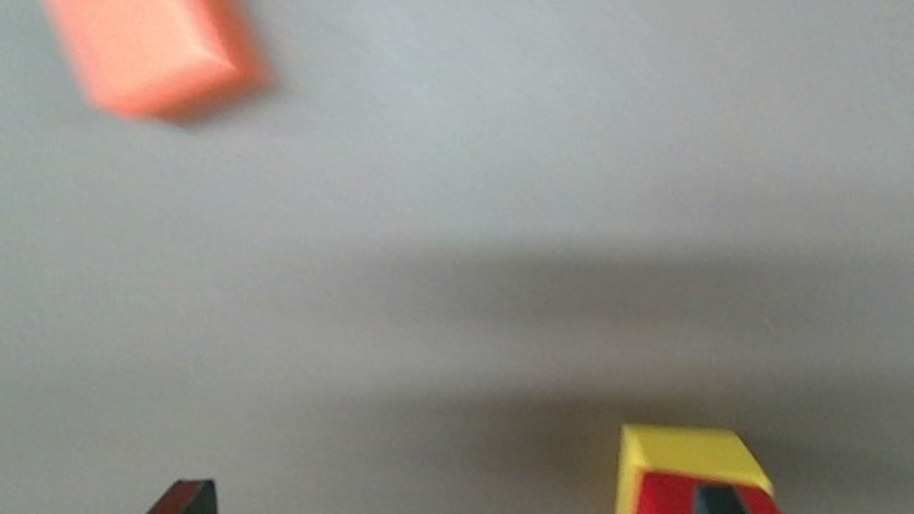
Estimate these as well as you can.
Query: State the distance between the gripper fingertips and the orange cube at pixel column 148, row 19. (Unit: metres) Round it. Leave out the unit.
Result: 0.22
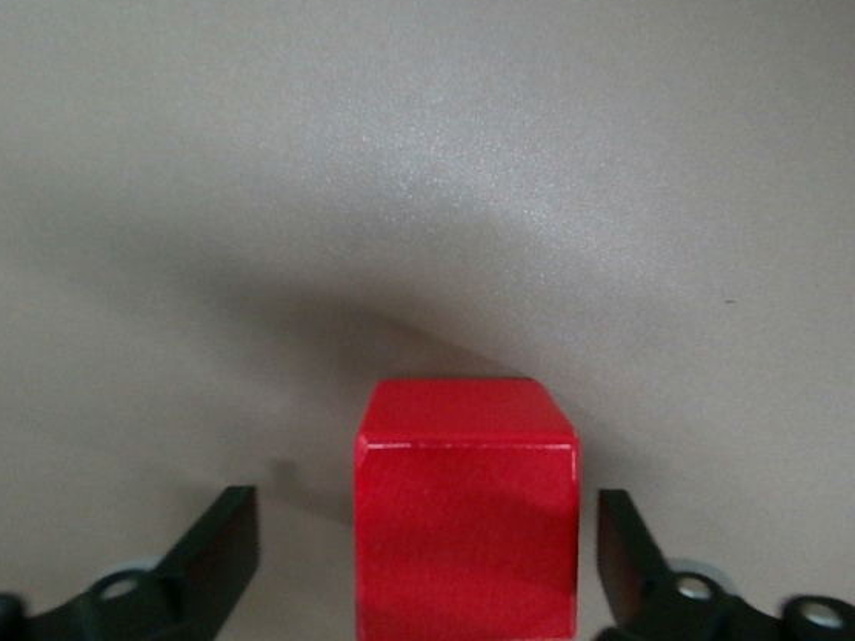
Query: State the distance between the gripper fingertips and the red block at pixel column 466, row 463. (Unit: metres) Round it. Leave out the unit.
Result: 0.04
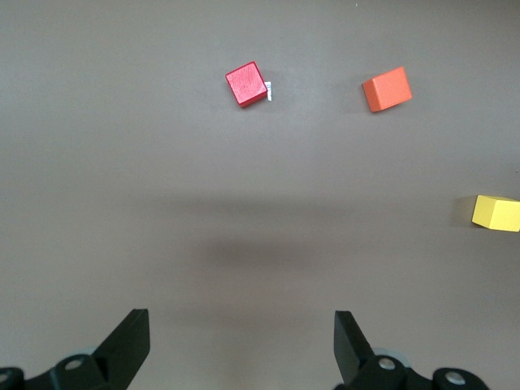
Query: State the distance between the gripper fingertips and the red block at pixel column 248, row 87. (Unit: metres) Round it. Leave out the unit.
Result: 0.38
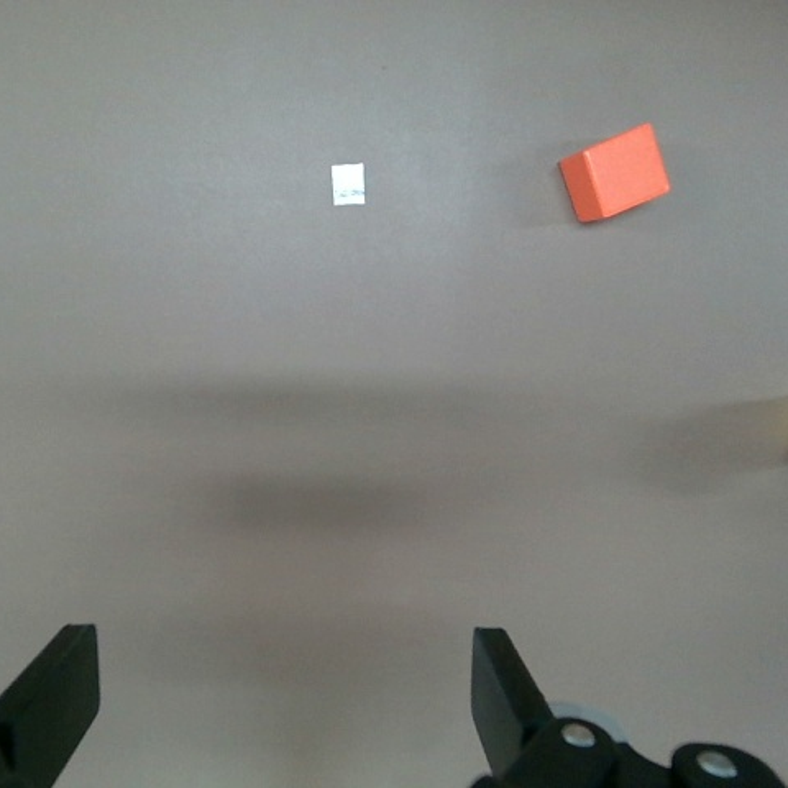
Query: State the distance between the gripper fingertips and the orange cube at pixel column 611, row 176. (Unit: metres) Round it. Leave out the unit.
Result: 0.41
